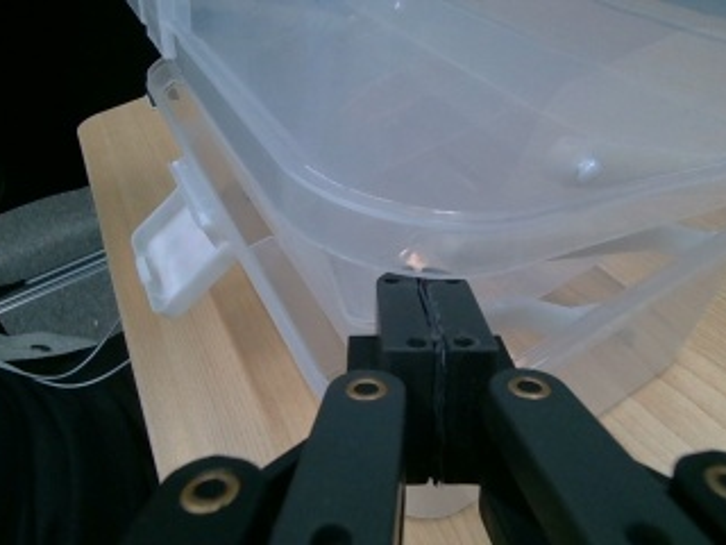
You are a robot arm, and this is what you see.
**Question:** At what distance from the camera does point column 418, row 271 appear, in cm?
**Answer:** about 10.1 cm

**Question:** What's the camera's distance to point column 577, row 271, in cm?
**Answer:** about 27.6 cm

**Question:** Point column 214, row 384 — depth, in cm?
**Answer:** about 27.4 cm

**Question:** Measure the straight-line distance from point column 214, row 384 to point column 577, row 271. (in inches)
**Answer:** about 8.4 in

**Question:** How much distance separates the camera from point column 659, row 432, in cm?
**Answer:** about 21.6 cm

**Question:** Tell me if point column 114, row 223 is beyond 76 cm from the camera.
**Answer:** no

